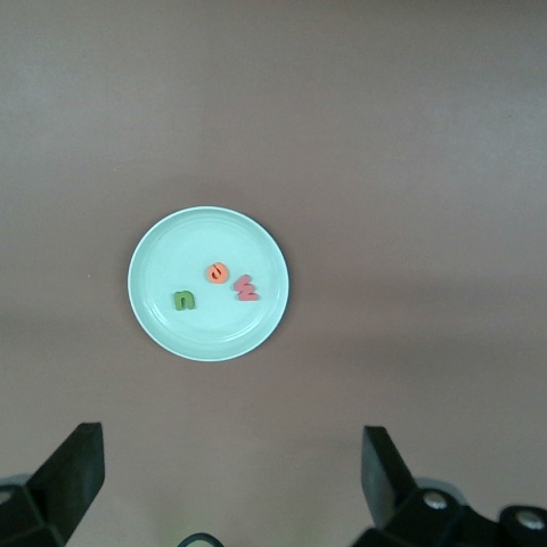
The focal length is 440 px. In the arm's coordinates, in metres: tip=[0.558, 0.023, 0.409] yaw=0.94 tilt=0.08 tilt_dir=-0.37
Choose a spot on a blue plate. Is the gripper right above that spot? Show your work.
Blue plate: at (209, 325)
Going straight down, the gripper lands at: (247, 261)
Gap right in the picture ≈ -0.052 m
Gap up in the picture ≈ -0.084 m
Picture right, in the arm's axes = (cos(yaw), sin(yaw)) = (cos(0.94), sin(0.94)) = (0.590, 0.808)
Picture up, in the arm's axes = (-sin(yaw), cos(yaw)) = (-0.808, 0.590)
Move = gap right × picture right + gap up × picture up = -0.052 × (0.590, 0.808) + (-0.084) × (-0.808, 0.590) = (0.037, -0.092) m
Target = tip + move = (0.558, 0.023) + (0.037, -0.092) = (0.595, -0.069) m
Distance to move = √(0.037² + (-0.092)²) = 0.099 m
Lined up (within 0.02 m)? 0.099 ≥ 0.02, so no
